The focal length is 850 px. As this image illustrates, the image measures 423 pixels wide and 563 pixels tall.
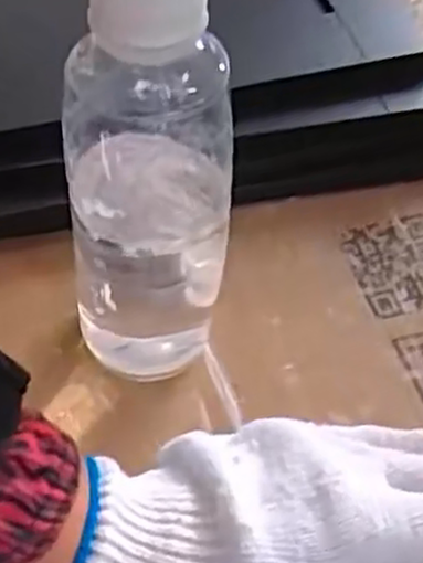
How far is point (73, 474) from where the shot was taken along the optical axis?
268 mm

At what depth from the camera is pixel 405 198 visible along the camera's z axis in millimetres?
421

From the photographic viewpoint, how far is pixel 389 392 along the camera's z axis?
14.26 inches

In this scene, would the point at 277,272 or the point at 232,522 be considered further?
the point at 277,272

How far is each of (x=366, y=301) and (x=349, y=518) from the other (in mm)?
135

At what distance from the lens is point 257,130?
0.392 metres

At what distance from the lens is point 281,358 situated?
0.366 meters

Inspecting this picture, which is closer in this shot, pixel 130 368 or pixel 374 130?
pixel 130 368

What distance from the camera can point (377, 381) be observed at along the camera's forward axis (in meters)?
0.365

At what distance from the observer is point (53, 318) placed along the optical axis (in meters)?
0.372

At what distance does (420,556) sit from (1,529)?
129 mm

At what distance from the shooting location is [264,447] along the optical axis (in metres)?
0.299

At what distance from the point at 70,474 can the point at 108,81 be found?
12.4 centimetres

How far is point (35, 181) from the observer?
37.7cm

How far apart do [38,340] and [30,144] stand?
0.086 meters

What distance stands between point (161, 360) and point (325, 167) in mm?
126

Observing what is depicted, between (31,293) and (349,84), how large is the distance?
0.586 feet

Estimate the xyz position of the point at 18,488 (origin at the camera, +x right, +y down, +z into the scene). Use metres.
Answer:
(-0.057, 0.061, 0.253)

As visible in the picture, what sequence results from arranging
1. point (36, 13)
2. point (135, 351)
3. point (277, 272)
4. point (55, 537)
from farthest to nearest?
1. point (36, 13)
2. point (277, 272)
3. point (135, 351)
4. point (55, 537)

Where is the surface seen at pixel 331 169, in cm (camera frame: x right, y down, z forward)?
(5.7, -5.4, 40.6)

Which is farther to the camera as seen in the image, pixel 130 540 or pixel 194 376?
pixel 194 376

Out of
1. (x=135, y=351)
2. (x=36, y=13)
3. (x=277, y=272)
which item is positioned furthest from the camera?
(x=36, y=13)

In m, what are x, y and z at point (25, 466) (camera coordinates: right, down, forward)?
(-0.056, 0.055, 0.258)
